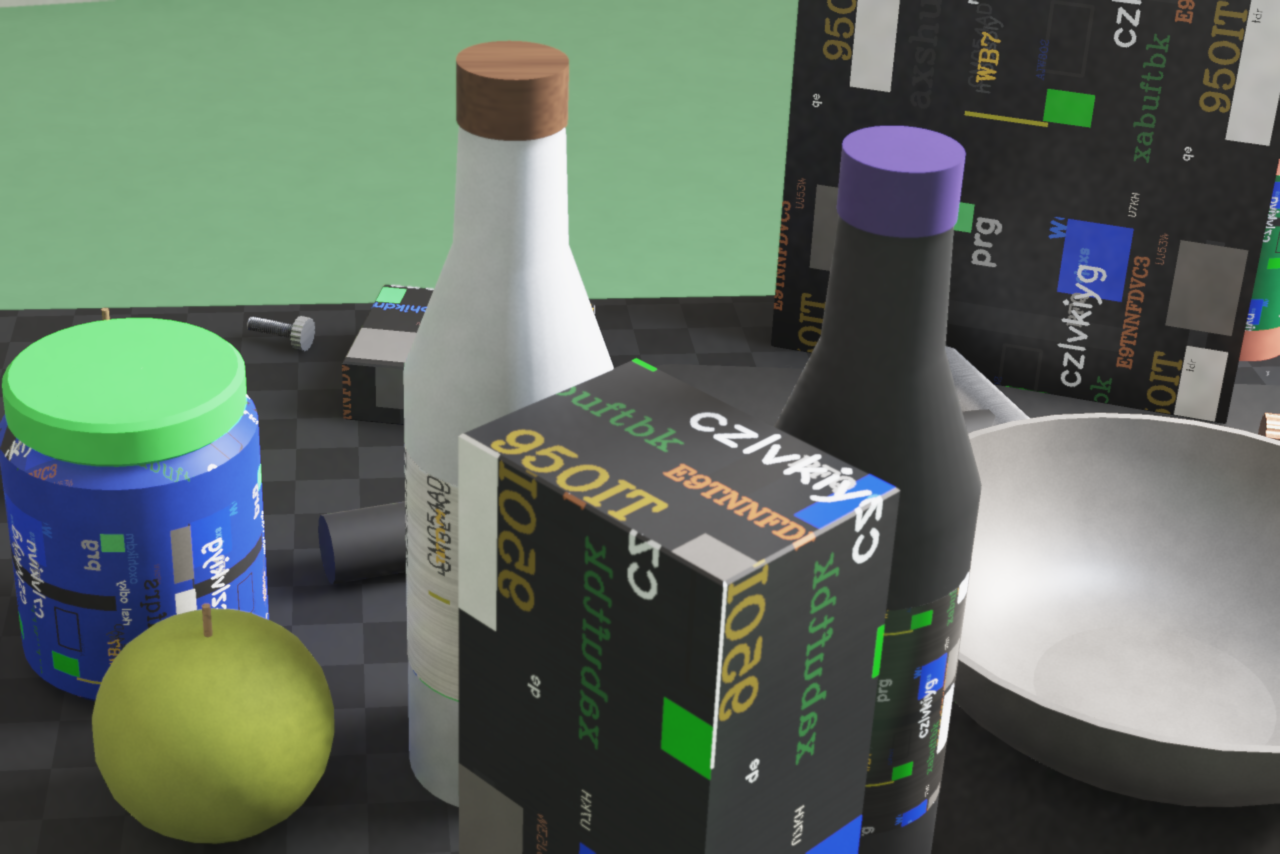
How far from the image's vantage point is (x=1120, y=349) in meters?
0.888

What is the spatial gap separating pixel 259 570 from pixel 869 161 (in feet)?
0.927

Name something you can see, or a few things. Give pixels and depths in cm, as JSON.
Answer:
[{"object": "jar", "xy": [127, 489], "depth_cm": 64.8}]

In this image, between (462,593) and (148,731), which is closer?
(462,593)

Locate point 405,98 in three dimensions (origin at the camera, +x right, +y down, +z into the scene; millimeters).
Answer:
(-385, -540, 3525)

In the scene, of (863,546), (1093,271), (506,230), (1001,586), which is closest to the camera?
(863,546)

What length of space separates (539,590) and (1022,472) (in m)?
0.302

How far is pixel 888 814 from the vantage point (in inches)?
23.27

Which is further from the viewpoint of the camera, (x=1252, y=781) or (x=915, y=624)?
(x=1252, y=781)

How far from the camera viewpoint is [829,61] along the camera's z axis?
0.866 meters

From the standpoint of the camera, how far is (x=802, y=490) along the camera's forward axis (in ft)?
1.642

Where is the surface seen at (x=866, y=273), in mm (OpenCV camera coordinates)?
(56, -38, 527)

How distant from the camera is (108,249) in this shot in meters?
2.976

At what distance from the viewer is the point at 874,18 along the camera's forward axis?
0.852 metres

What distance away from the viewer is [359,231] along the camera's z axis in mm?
3062

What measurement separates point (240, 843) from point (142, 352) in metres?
0.159

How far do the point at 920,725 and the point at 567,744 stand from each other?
10.8cm

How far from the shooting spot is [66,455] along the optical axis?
2.124 feet
